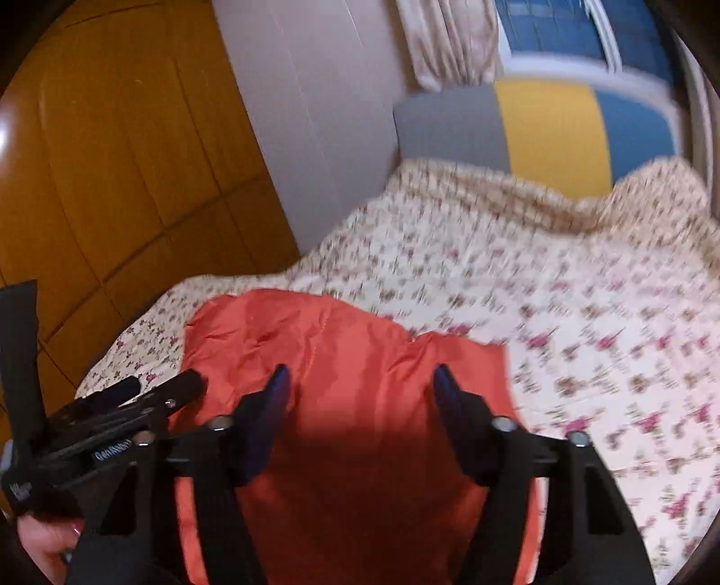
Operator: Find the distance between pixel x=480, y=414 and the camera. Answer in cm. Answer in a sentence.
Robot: In camera coordinates, pixel x=480, y=414 has a depth of 7.9 centimeters.
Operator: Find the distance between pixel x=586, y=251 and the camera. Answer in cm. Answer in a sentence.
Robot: In camera coordinates, pixel x=586, y=251 has a depth of 41.4 centimeters.
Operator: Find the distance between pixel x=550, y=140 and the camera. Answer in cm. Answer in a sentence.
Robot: In camera coordinates, pixel x=550, y=140 has a depth of 58.5 centimeters.
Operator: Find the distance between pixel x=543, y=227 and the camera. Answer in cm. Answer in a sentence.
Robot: In camera coordinates, pixel x=543, y=227 has a depth of 67.9 centimeters.
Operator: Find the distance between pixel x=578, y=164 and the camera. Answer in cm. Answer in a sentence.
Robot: In camera coordinates, pixel x=578, y=164 has a depth of 56.8 centimeters.
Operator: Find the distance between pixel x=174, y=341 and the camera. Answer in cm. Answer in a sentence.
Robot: In camera coordinates, pixel x=174, y=341 has a depth of 45.2 centimeters.
